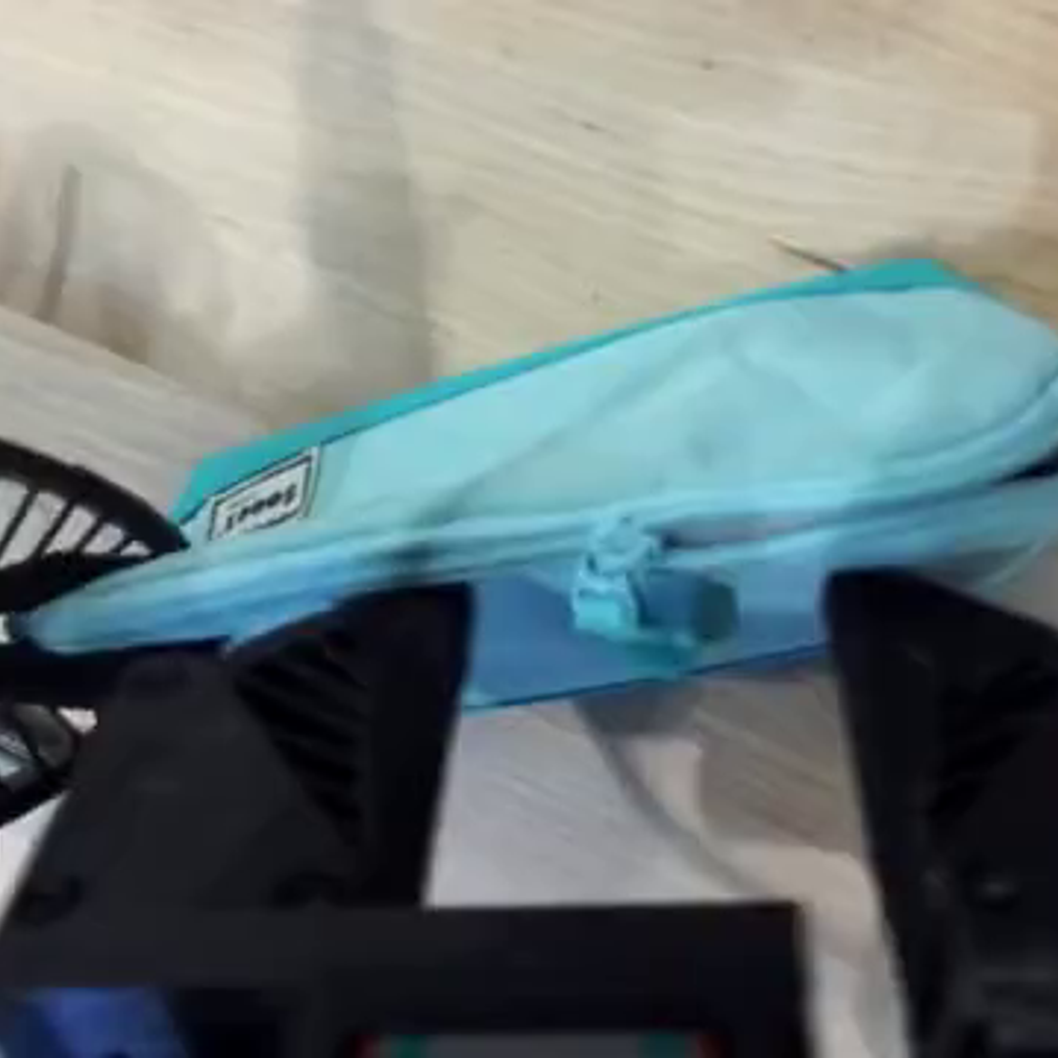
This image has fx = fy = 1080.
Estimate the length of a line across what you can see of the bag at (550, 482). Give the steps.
Physical size ~ 7.5 cm
Edges: (518, 363), (606, 687)
Size in pixels = sqrt((606 - 518)**2 + (687 - 363)**2) = 336 px
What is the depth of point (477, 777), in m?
0.297
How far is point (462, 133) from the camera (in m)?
0.275
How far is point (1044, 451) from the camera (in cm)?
19.8
